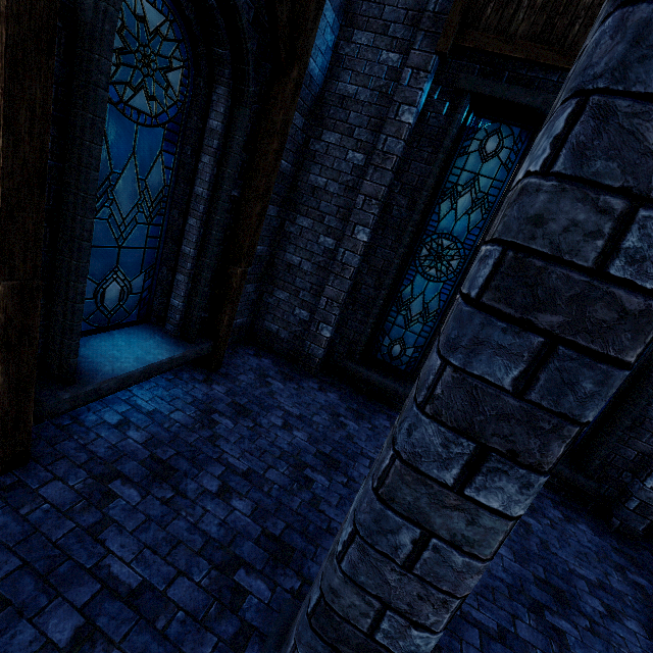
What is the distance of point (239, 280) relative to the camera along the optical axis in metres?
5.06

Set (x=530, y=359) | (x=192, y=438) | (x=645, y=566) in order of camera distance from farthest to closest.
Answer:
1. (x=645, y=566)
2. (x=192, y=438)
3. (x=530, y=359)

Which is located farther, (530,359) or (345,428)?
(345,428)

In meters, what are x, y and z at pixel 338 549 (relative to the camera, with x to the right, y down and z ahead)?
(0.05, 0.99, 1.45)

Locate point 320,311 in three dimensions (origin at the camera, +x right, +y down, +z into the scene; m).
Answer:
(-0.11, -0.29, 6.37)

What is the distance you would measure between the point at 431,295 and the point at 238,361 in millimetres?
3826

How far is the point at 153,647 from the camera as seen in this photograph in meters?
2.25

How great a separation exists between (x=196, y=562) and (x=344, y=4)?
302 inches

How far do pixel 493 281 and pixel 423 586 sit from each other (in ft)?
3.83

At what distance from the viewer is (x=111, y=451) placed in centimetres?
352

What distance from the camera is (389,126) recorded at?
17.5 feet

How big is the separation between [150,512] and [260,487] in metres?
1.14

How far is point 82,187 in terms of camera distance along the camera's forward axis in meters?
2.69

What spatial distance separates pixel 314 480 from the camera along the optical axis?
414cm

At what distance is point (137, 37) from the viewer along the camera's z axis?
3.15 metres

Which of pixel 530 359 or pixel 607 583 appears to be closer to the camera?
pixel 530 359

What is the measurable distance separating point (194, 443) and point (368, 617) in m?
3.21

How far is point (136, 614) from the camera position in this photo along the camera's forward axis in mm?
2377

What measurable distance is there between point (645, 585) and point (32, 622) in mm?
6904

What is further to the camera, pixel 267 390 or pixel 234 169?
pixel 267 390

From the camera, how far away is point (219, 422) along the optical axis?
4.49 metres

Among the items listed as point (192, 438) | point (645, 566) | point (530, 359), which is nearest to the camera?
point (530, 359)

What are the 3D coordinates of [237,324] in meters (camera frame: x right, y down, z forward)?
(-1.78, -0.03, 6.49)
